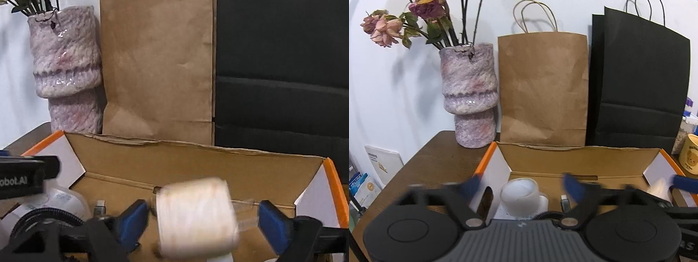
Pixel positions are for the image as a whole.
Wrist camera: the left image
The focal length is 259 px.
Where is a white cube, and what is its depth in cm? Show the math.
Pixel: (196, 218)
Edge pixels: (157, 223), (236, 215)
Size in the image = √((236 − 157)² + (223 − 215)²) = 79 px
Actual size ≈ 3.9 cm
Depth = focal length × actual size / size in the image = 259 × 3.9 / 79 = 12.8 cm
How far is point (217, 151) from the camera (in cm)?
27.0
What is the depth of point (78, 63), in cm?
37.5
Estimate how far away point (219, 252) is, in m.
0.123
